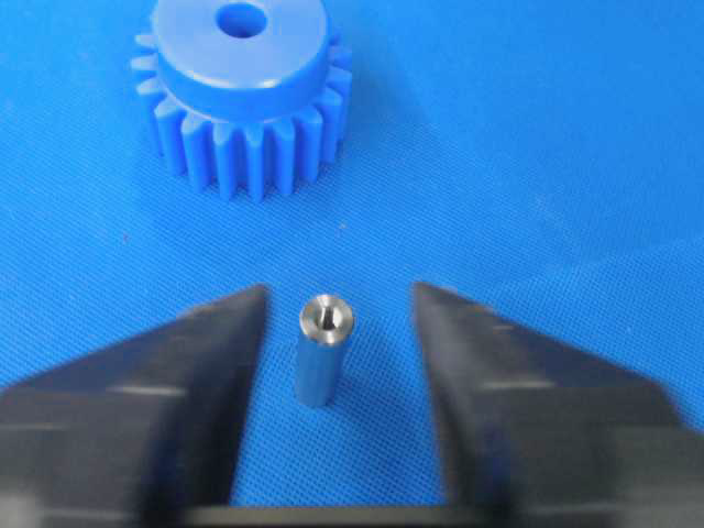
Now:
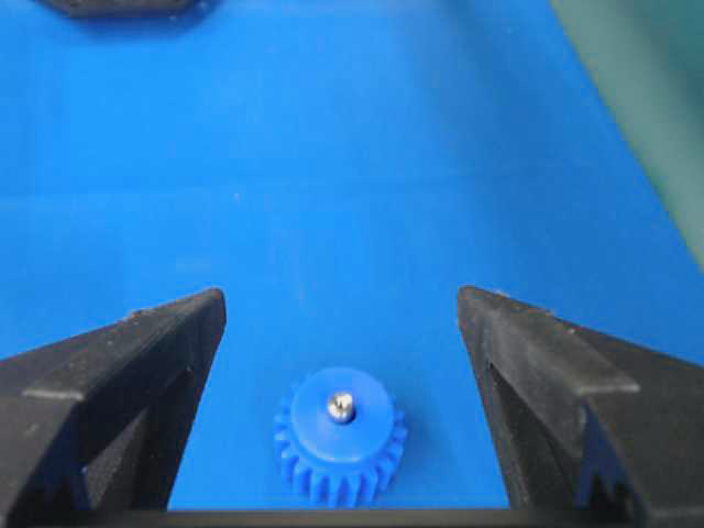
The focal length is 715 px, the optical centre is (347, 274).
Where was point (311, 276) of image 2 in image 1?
out of view
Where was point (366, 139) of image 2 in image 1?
out of view
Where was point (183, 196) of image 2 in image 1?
out of view
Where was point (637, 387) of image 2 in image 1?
on the gripper
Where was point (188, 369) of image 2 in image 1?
on the gripper
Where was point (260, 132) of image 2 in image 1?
out of view
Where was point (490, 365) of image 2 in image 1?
on the gripper
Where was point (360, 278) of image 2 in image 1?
out of view
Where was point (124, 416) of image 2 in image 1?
on the gripper
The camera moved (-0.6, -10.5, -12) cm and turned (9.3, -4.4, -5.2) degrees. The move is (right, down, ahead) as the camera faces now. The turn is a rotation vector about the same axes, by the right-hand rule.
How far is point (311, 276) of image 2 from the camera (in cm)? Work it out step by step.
In image 1: out of view, so can't triangulate
Depth by eye ≈ 42.5 cm
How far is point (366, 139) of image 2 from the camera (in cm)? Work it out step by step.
In image 1: out of view, so can't triangulate
Depth by eye ≈ 49.9 cm
